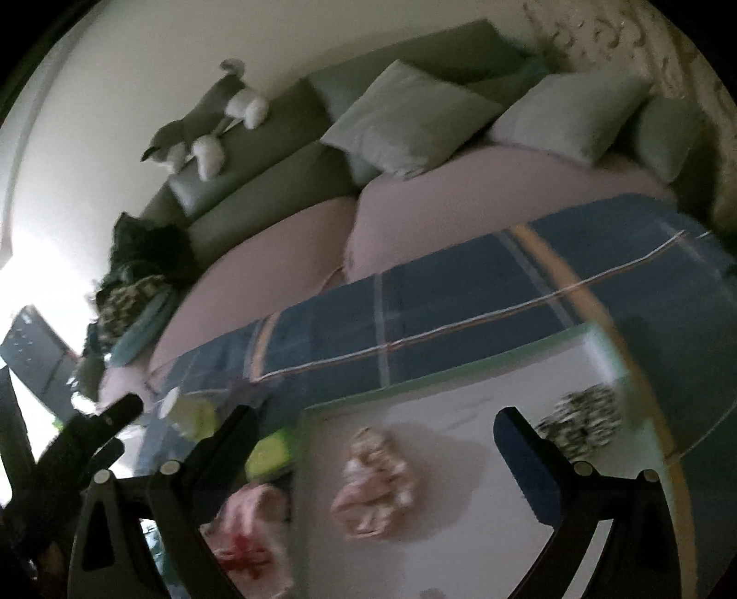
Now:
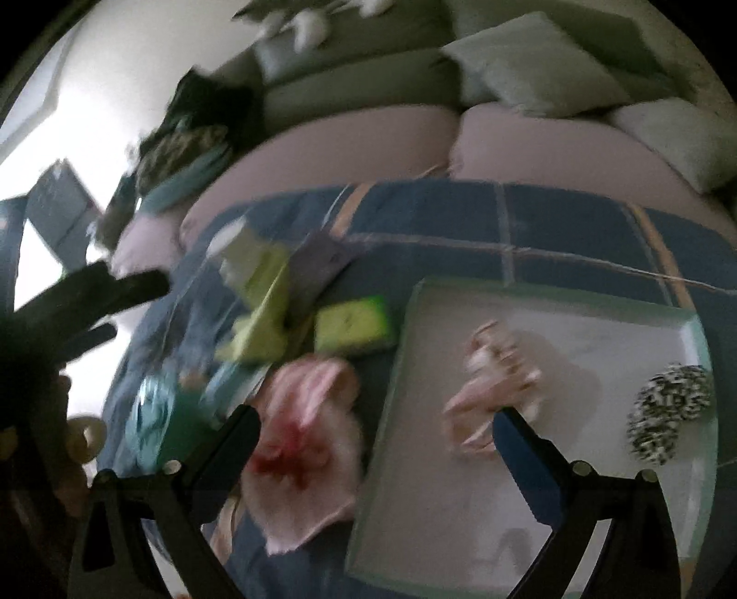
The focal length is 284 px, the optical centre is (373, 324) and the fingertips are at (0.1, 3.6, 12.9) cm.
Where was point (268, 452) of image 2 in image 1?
[227, 557]
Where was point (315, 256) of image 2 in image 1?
[240, 401]
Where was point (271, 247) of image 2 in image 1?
[203, 404]
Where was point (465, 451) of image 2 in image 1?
[359, 537]
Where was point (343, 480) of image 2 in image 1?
[283, 569]
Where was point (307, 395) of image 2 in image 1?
[245, 515]
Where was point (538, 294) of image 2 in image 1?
[409, 388]
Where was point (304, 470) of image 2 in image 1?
[254, 565]
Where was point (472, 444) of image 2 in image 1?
[363, 531]
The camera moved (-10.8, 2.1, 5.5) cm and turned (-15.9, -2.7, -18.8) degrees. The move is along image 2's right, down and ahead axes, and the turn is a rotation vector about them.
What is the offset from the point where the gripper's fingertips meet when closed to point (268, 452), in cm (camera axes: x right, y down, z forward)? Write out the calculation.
In image 1: (227, 557)
Lens distortion: too large to triangulate
Depth: about 16.3 cm
Right of the camera: about -6.9 cm
Down from the camera: about 8.4 cm
Offset = (right, down, depth) - fingertips = (-6.9, 8.4, 16.3) - (0.1, 3.6, 12.9) = (-7.0, 4.8, 3.4) cm
Between the fingers? no
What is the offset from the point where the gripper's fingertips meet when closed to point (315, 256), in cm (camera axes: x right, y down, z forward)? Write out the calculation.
In image 1: (240, 401)
Lens distortion: too large to triangulate
Depth: about 29.9 cm
Right of the camera: about -6.4 cm
Down from the camera: about -7.4 cm
Offset = (right, down, depth) - fingertips = (-6.4, -7.4, 29.9) - (0.1, 3.6, 12.9) = (-6.5, -11.0, 17.0) cm
Between the fingers? no
